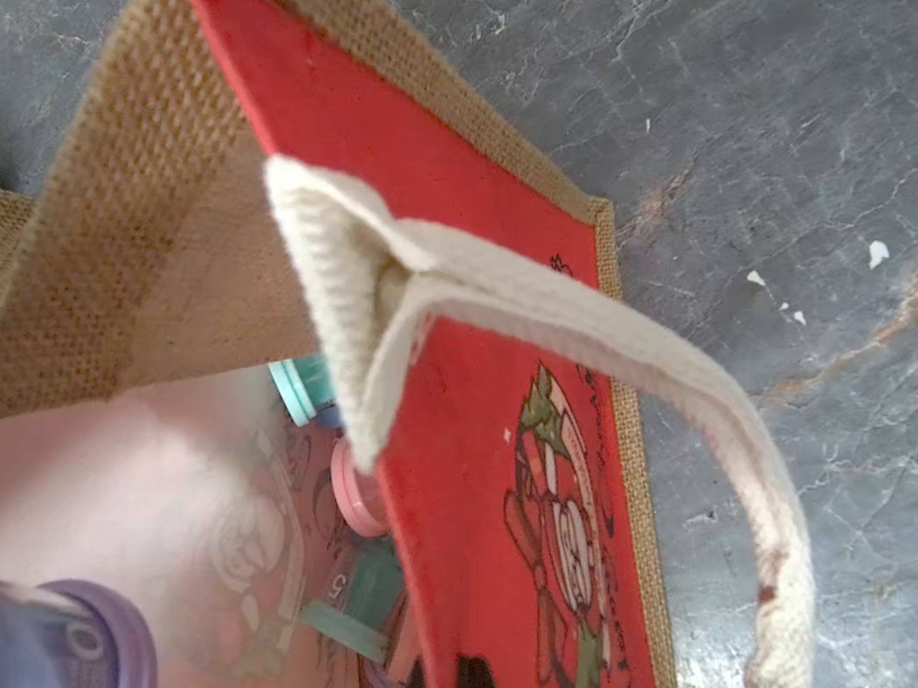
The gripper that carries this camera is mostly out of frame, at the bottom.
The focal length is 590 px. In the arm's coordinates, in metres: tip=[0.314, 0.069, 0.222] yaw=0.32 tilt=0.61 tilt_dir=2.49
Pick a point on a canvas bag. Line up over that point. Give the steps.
Canvas bag: at (127, 283)
Going straight down, the gripper lands at: (581, 528)
Gap right in the image ≈ -0.073 m
Gap up in the image ≈ 0.063 m
Image right, in the arm's axes = (cos(yaw), sin(yaw)) = (cos(0.32), sin(0.32)) = (0.949, 0.315)
Image up, in the arm's axes = (-sin(yaw), cos(yaw)) = (-0.315, 0.949)
Move = gap right · image right + gap up · image up = -0.073 · (0.949, 0.315) + 0.063 · (-0.315, 0.949) = (-0.089, 0.037) m
New position = tip + move = (0.314, 0.069) + (-0.089, 0.037) = (0.225, 0.106) m
Length of the move = √((-0.089)² + 0.037²) = 0.096 m
Lined up to begin with (within 0.02 m)? 0.096 ≥ 0.02, so no
